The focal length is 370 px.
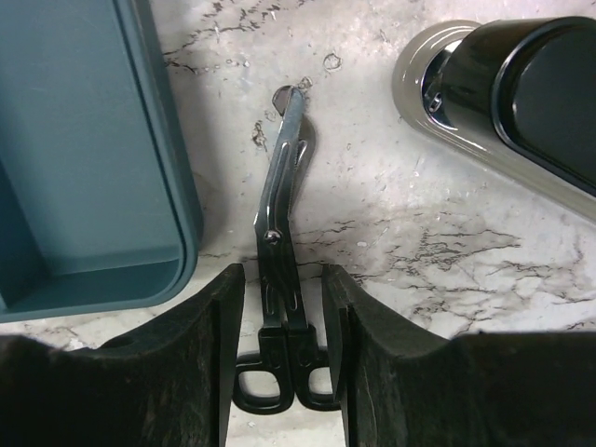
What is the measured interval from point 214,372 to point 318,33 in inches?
4.30

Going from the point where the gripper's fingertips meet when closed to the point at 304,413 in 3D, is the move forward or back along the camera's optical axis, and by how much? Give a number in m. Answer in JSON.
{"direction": "forward", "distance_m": 0.031}

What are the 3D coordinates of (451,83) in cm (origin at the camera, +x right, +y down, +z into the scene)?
(3.7, -3.4, 8.8)

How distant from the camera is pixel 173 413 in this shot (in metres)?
0.064

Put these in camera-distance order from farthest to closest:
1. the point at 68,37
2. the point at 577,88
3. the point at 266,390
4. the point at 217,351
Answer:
the point at 266,390 → the point at 68,37 → the point at 217,351 → the point at 577,88

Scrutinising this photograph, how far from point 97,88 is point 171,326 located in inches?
3.73

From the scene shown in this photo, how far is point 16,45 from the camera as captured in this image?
0.125 meters

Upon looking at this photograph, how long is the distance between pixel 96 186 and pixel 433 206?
13.1 cm

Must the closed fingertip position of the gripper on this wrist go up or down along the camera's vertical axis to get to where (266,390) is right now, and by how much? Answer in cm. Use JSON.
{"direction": "down", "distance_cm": 6.1}

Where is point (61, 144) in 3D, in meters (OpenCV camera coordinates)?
(-0.089, -0.030, 0.136)

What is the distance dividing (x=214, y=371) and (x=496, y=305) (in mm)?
123

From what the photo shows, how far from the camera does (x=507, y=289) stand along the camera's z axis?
152mm

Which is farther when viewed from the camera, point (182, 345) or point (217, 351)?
point (217, 351)

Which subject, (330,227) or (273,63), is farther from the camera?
(330,227)

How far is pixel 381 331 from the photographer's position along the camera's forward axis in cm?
7.9

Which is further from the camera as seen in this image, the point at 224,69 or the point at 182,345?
the point at 224,69

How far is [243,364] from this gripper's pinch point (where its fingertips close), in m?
0.052

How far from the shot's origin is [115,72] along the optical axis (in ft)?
0.416

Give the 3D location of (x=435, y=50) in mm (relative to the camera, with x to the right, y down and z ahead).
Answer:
(43, -55, 115)

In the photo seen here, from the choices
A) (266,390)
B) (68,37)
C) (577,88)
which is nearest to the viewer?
(577,88)

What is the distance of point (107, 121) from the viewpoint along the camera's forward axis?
0.133m

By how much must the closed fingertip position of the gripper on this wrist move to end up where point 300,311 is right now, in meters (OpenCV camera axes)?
(0.007, 0.018, 0.006)

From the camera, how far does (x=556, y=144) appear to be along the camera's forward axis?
74mm

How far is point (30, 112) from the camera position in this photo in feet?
0.435

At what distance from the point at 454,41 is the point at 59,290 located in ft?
0.553

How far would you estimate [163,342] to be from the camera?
7.2 centimetres

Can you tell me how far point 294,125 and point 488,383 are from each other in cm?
11.0
